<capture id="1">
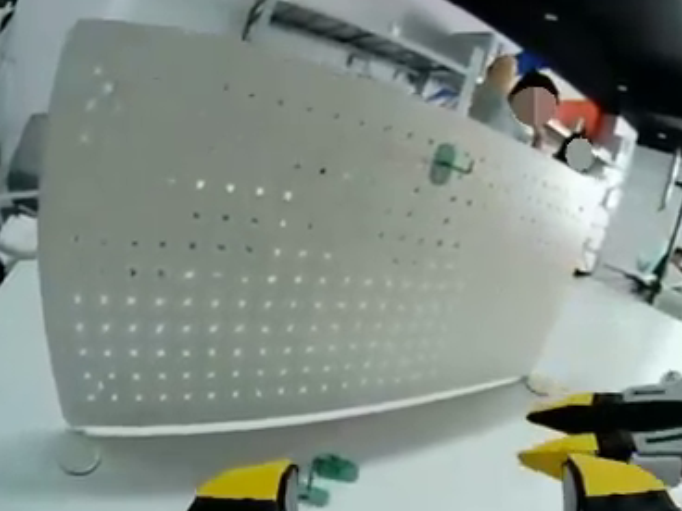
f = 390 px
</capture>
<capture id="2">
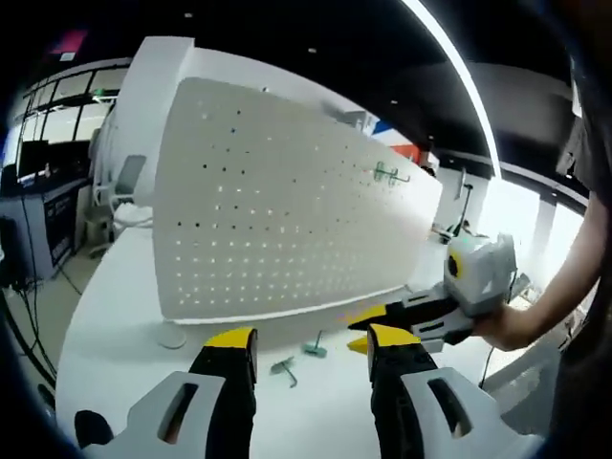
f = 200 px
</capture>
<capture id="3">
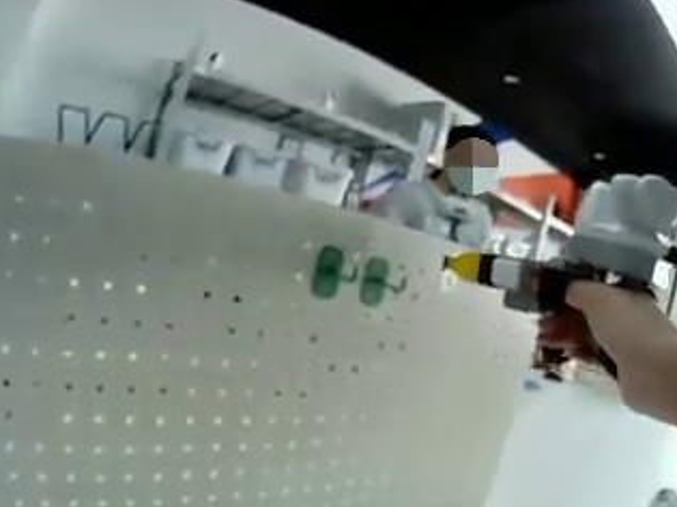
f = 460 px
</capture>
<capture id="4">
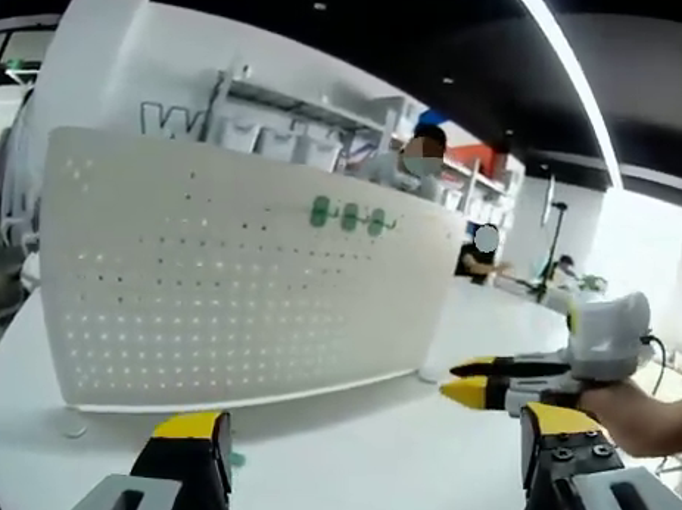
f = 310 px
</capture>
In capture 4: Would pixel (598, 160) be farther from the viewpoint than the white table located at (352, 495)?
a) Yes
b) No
a
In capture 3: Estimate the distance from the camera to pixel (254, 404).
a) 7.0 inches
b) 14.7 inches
b
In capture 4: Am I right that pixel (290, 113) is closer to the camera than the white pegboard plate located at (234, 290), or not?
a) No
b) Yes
a
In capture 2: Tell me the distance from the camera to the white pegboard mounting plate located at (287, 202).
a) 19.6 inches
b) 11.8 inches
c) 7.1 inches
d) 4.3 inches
b
